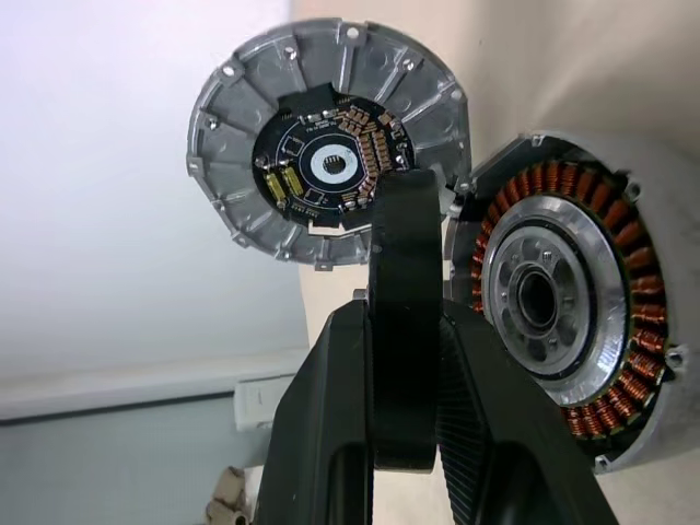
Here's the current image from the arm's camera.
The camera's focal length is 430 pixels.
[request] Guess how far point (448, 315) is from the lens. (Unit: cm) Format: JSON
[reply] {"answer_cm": 9}
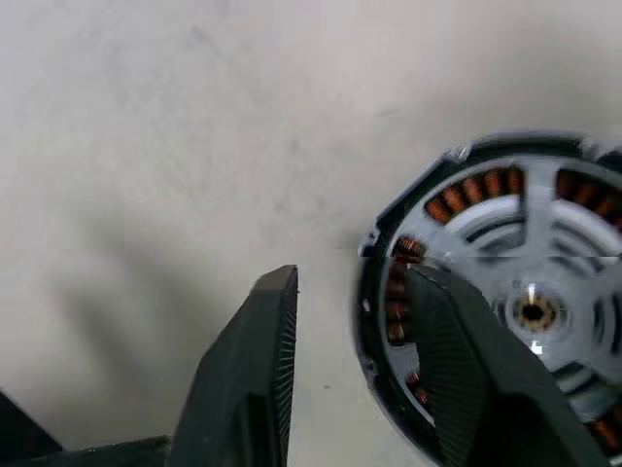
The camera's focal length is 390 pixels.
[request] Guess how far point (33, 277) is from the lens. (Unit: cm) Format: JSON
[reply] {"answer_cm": 17}
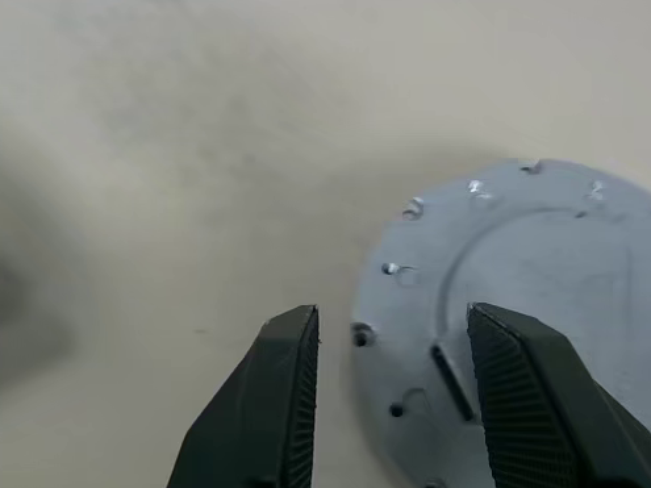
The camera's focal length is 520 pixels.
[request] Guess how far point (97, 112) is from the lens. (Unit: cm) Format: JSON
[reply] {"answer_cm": 19}
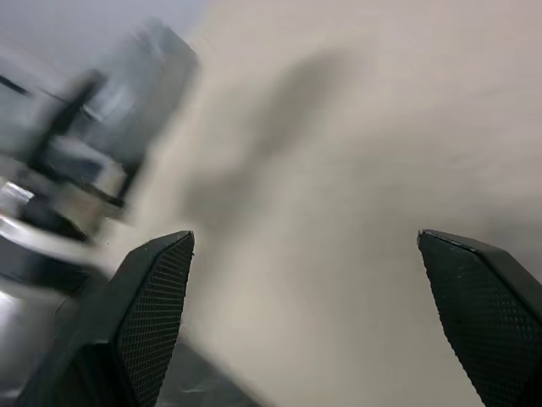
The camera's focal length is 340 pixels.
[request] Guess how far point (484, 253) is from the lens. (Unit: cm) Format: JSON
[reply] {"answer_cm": 8}
